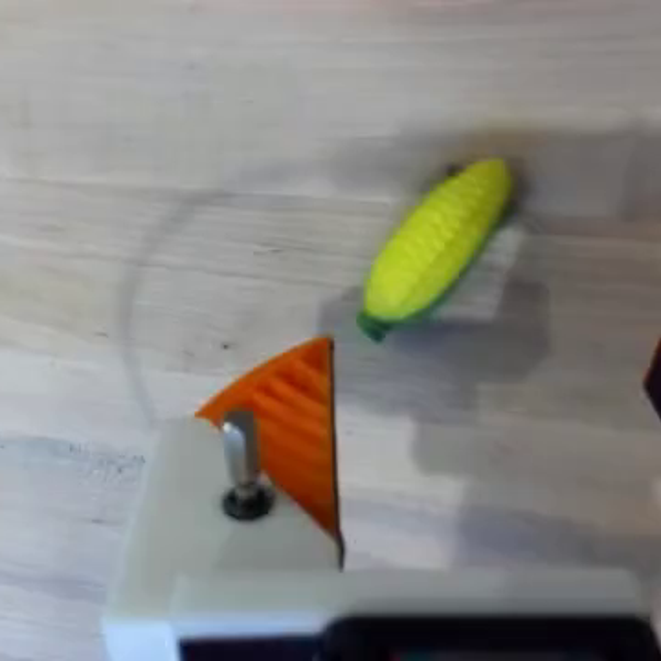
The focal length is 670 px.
The breadth of the vegetable is about 0.035 m.
Seen from the camera, the vegetable lies at a depth of 0.276 m.
The longest side of the vegetable is approximately 0.094 m.
